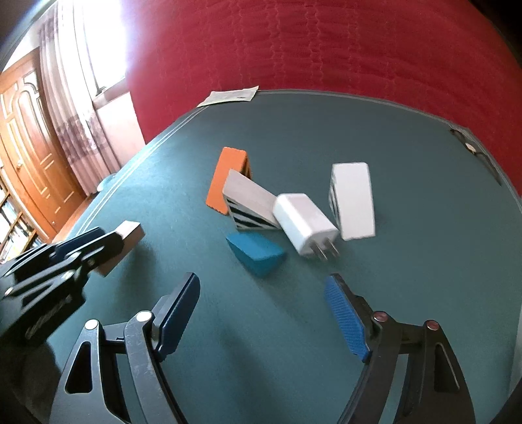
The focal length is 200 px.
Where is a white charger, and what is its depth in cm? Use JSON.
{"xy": [304, 221], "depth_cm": 13.0}
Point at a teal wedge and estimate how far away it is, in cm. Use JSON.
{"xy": [255, 253], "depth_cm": 12.5}
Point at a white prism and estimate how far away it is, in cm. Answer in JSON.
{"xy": [353, 201], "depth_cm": 14.4}
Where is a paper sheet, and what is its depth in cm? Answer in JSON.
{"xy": [230, 96], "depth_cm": 43.4}
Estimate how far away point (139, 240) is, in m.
0.160
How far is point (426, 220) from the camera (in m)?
0.145
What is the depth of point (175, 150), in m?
0.286
